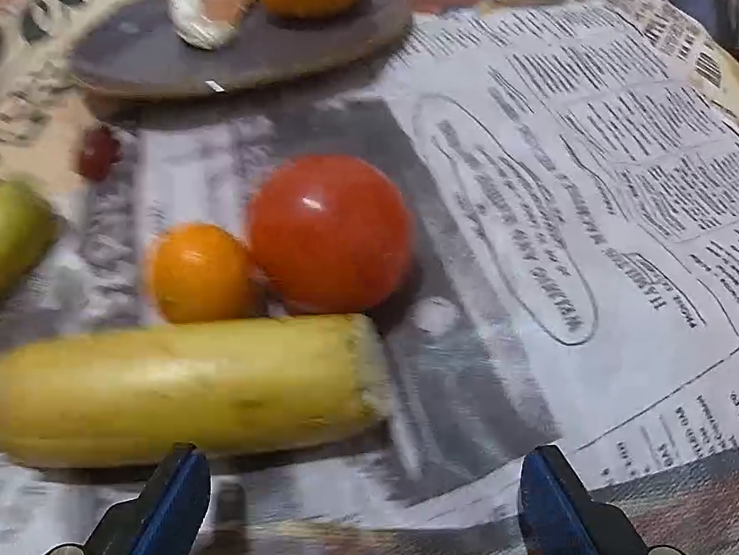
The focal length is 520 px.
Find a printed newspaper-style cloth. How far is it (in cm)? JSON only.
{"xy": [642, 285], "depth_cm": 15.0}
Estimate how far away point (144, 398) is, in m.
0.116
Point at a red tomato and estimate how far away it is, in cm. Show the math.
Pixel: (328, 223)
Opposite edges: (248, 234), (411, 234)
Apparent span = 411 - 248 = 163 px
Actual span ≈ 4.5 cm
Depth = focal length · actual span / apparent span = 520 · 4.5 / 163 = 14.4 cm
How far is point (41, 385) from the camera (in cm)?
11.4
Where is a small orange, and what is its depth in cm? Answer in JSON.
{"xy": [201, 277], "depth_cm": 13.9}
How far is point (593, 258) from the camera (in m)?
0.162
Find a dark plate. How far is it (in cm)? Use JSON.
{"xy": [130, 55], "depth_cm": 24.8}
